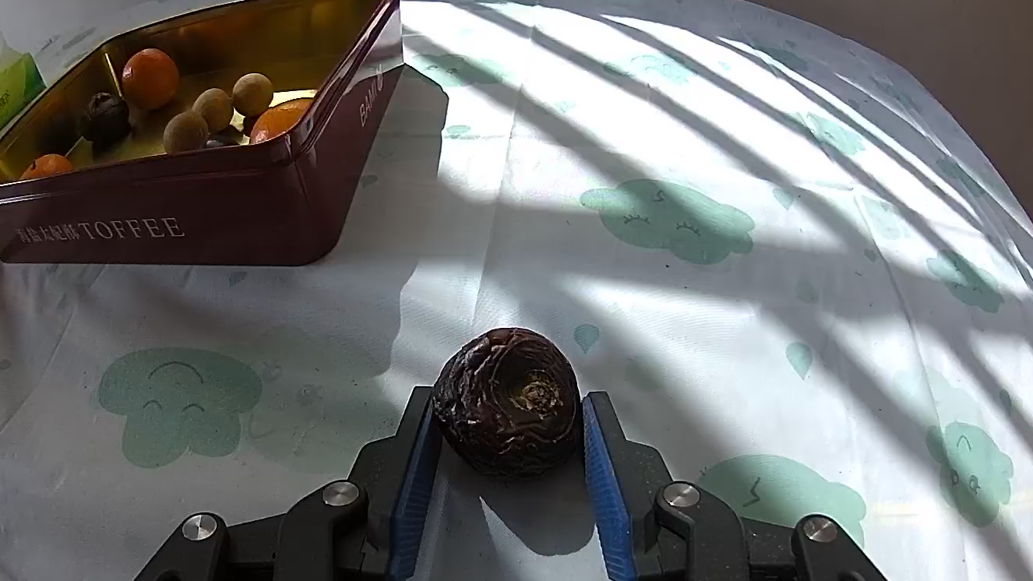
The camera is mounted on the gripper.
Question: The dark wrinkled fruit near 505,394 width? Use centimetres.
Answer: It's about 3.4 cm across.

Question: How far does the camera sit from the dark wrinkled fruit near 505,394? Use centimetres.
Answer: Somewhere near 10.8 cm.

